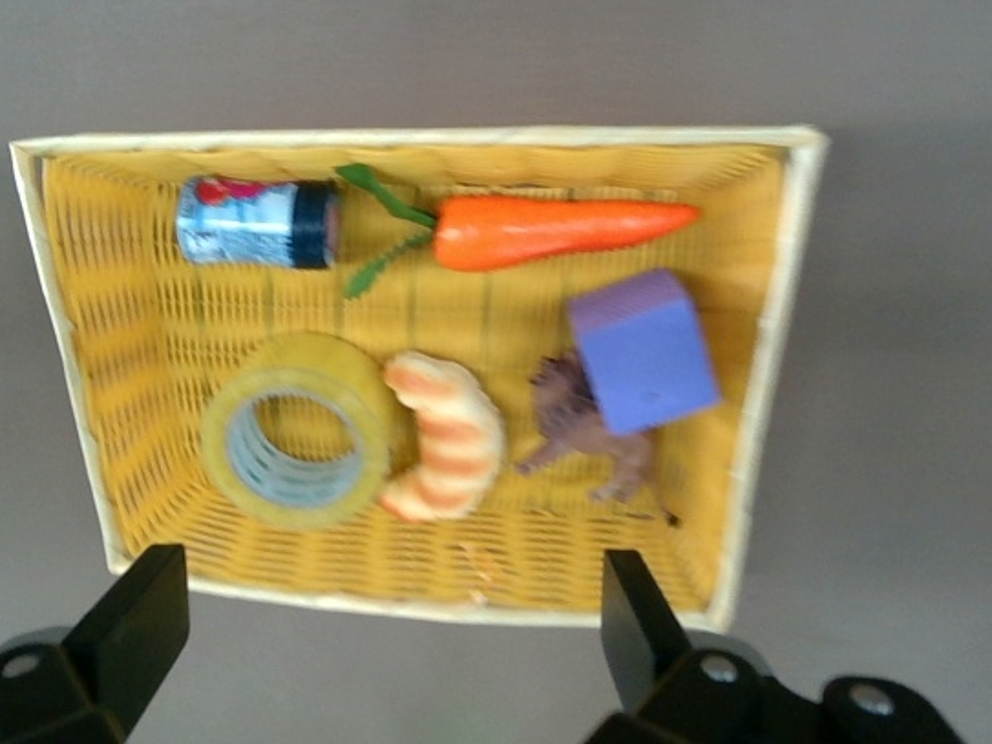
### Which is nearer the gripper: the tape at 295,492, or the basket at 158,331?
That's the tape.

